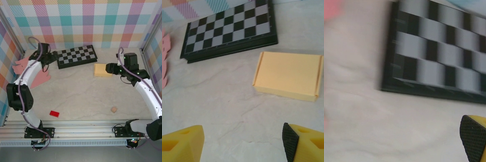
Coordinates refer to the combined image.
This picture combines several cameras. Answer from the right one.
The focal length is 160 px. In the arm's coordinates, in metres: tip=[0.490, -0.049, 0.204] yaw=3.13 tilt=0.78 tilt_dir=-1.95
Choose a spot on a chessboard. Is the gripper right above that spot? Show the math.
Chessboard: at (453, 58)
Spot straight below the gripper: (346, 112)
Offset right in the image ≈ 0.183 m
Offset up in the image ≈ 0.094 m
Image right, in the arm's axes = (cos(yaw), sin(yaw)) = (cos(3.13), sin(3.13)) = (-1.000, 0.012)
Image up, in the arm's axes = (-sin(yaw), cos(yaw)) = (-0.012, -1.000)
Move = offset right · image right + offset up · image up = 0.183 · (-1.000, 0.012) + 0.094 · (-0.012, -1.000) = (-0.184, -0.092) m
Goal = tip + move = (0.490, -0.049) + (-0.184, -0.092) = (0.306, -0.141) m
Length of the move = √((-0.184)² + (-0.092)²) = 0.206 m
Lined up (within 0.02 m)? 0.206 ≥ 0.02, so no
